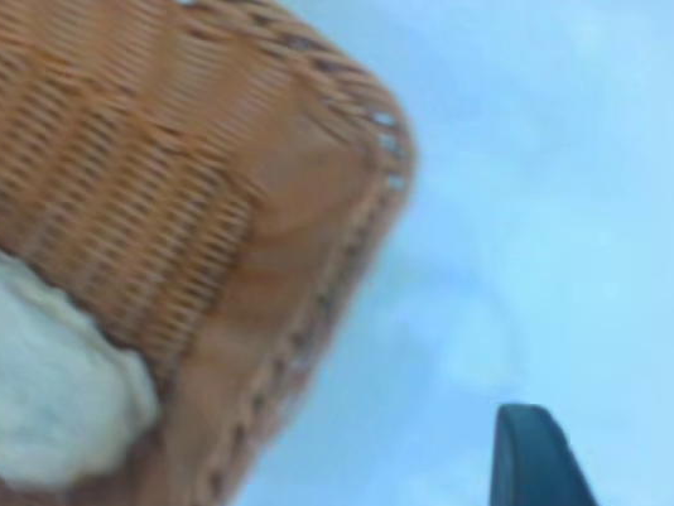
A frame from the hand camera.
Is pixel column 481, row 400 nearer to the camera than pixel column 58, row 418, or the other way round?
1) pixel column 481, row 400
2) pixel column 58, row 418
2) pixel column 58, row 418
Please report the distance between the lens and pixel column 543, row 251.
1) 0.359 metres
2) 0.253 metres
1) 0.359 metres
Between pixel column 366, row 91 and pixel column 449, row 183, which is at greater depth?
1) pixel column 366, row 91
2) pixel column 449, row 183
2) pixel column 449, row 183
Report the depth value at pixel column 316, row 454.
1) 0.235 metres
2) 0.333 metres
2) 0.333 metres
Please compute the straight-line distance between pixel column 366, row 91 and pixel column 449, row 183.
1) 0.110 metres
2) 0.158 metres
1) 0.110 metres
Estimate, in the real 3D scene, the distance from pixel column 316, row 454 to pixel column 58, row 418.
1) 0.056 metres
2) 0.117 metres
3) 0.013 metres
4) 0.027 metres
2) 0.117 metres
